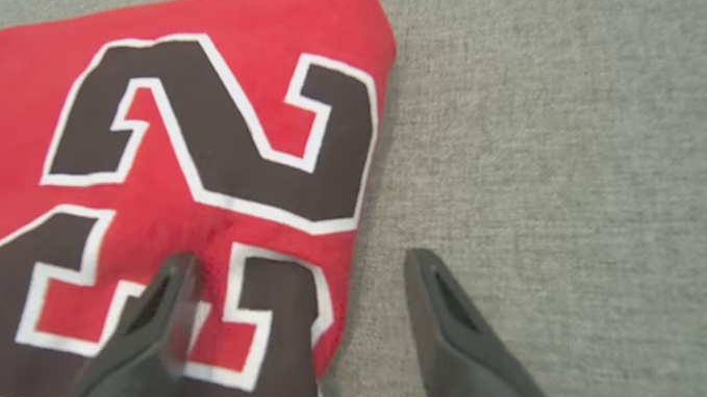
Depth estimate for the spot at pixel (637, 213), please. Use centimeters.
10.7 cm
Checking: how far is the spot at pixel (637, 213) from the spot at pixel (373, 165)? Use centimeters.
5.5 cm
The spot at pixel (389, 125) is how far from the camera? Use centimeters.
13.2 cm
